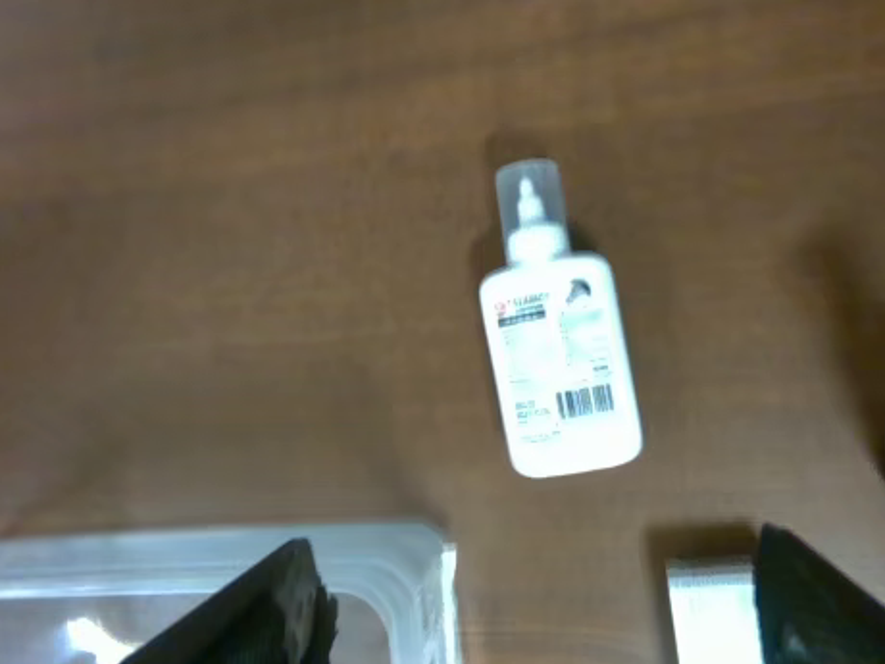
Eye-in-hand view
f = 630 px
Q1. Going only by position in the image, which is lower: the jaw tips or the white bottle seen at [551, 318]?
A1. the jaw tips

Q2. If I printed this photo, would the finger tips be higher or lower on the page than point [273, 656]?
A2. higher

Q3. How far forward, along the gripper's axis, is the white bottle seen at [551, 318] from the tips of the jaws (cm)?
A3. about 18.7 cm

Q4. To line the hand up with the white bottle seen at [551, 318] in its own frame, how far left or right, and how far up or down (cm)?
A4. right 1.7 cm, then down 3.4 cm

